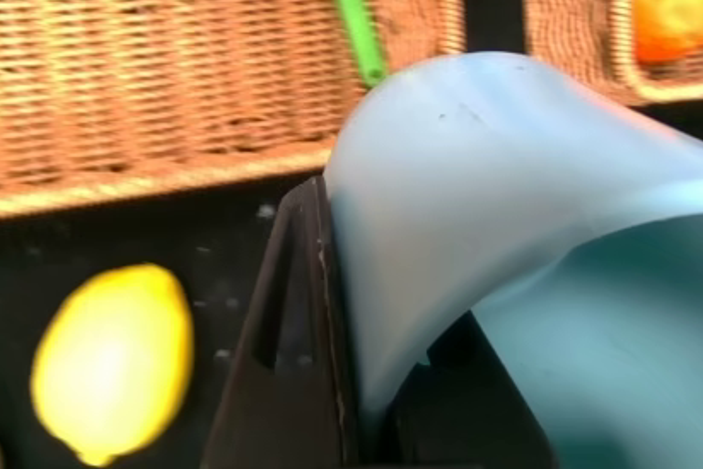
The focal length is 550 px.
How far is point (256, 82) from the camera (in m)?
0.285
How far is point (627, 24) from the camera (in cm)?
27.1
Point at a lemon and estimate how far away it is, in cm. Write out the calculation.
Location: (116, 348)
Edges: (49, 431), (184, 295)
Size in pixels = sqrt((184 - 49)**2 + (431 - 295)**2) = 192 px
Real size ~ 8.0 cm
Distance = focal length * real size / size in pixels = 550 * 8.0 / 192 = 22.9 cm
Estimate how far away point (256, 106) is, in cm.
28.7
